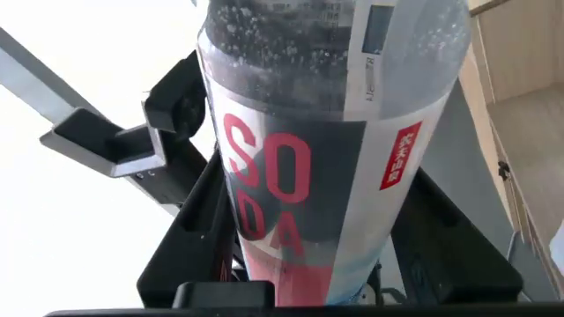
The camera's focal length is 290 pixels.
What is the direct line distance between the spot at [543, 134] and the spot at [540, 156]?
A. 0.065 m B. 0.106 m
Answer: A
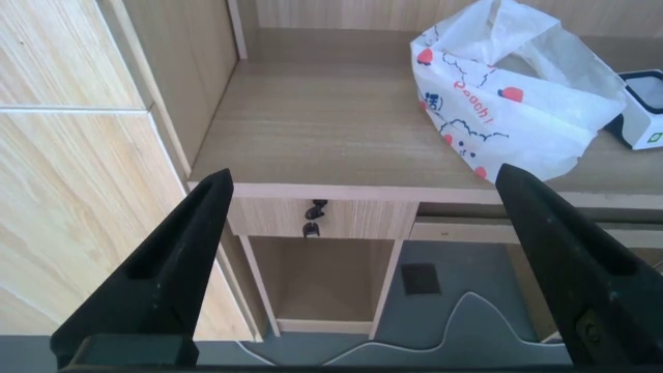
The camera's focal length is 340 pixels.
What is the direct line distance between the spot at [78, 170] and the spot at [412, 347]?
A. 0.905 m B. 0.580 m C. 0.372 m
Answer: A
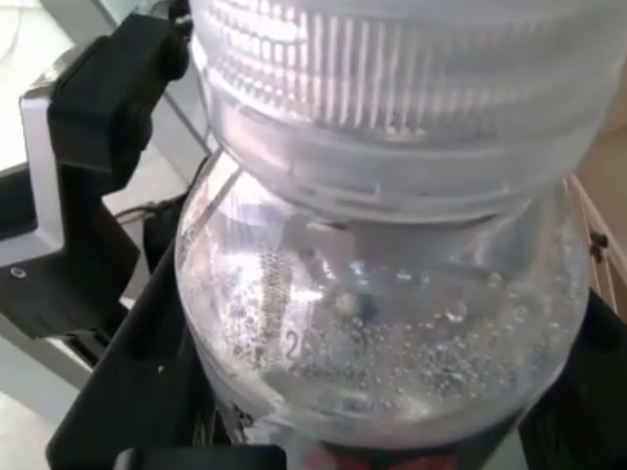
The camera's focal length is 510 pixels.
What is the direct line distance between the spot at [53, 271] and the spot at [42, 318]?
A. 0.016 m B. 0.028 m C. 0.087 m D. 0.049 m
Answer: D
